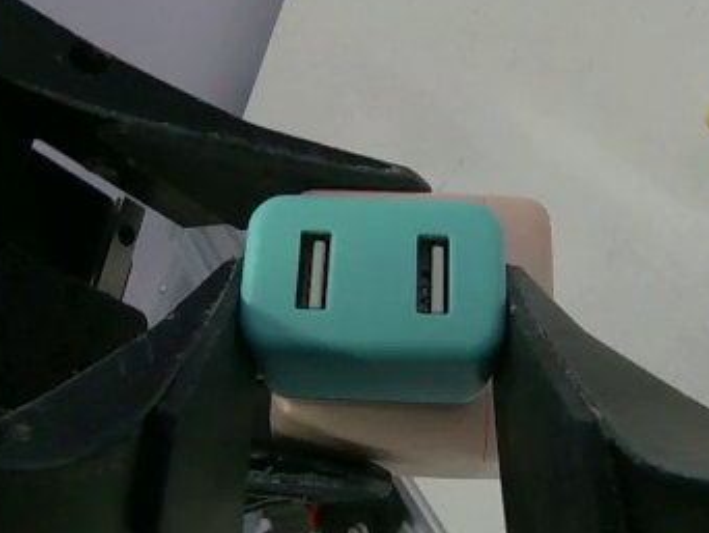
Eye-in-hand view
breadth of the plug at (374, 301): 4.0 centimeters
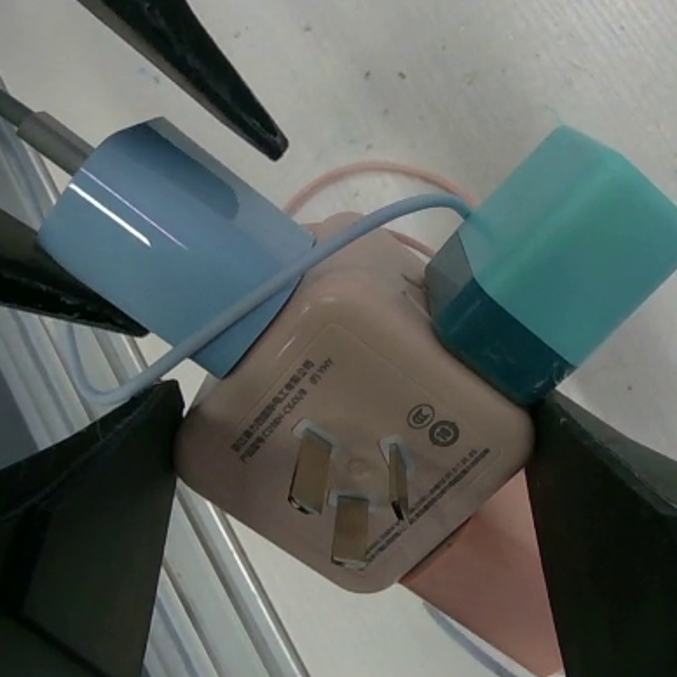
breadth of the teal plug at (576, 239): 4.4 centimeters
